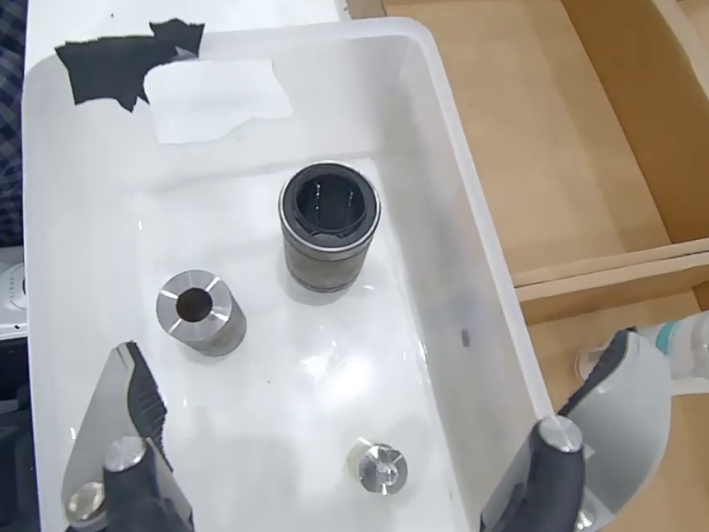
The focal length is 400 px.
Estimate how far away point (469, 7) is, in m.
0.332
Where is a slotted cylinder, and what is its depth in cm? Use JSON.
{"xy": [201, 313], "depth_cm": 21.0}
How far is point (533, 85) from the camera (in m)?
0.316
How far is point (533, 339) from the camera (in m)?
0.264
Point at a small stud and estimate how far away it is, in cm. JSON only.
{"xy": [379, 466], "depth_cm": 19.5}
